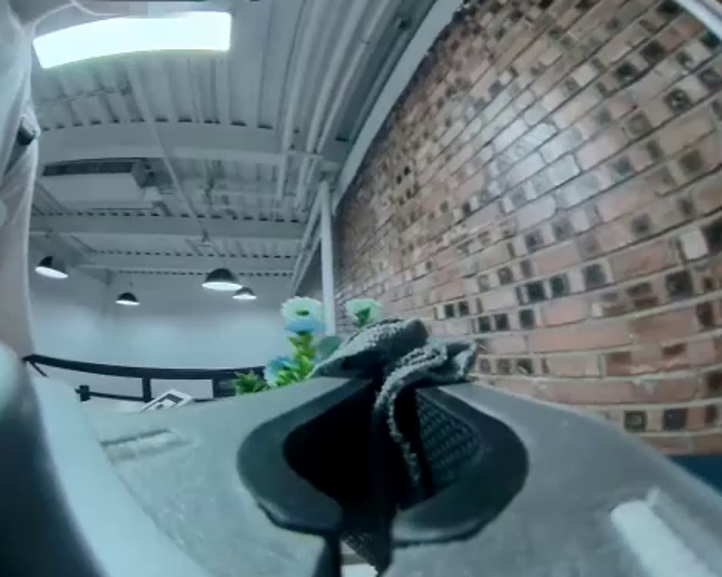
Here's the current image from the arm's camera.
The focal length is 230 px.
### How far is the spot at pixel (296, 242) from where the picture was taken? [m] Round it. Answer in a sentence.
I'd estimate 3.7 meters.

### Find the distance between the spot at pixel (495, 185) and the camera. [m] Round it. Answer in a sentence.
I'd say 0.5 meters.

### If I'm looking through this camera, how far away is the spot at pixel (335, 218)? [m] Round it. Tell me briefly.
Looks like 2.2 meters.

### Which is the closer of the two, the spot at pixel (401, 300) or the spot at pixel (176, 253)? Answer in a sentence.
Pretty sure it's the spot at pixel (401, 300).

### Depth estimate for the spot at pixel (201, 138), please. [m] Round it. Tell me briefly.
Approximately 1.6 meters.

### Depth to the spot at pixel (482, 187), please. [m] Round it. Answer in a sentence.
I'd say 0.6 meters.

### how far away is the spot at pixel (335, 218) from the spot at pixel (296, 242)
[m] Round it. Tell me briefly.
Best guess: 1.7 meters.

### Estimate, in the real 3D scene, the distance from the spot at pixel (201, 138) to the spot at pixel (482, 187). [m] Round it. Tell me briefly.
2.2 meters or so.

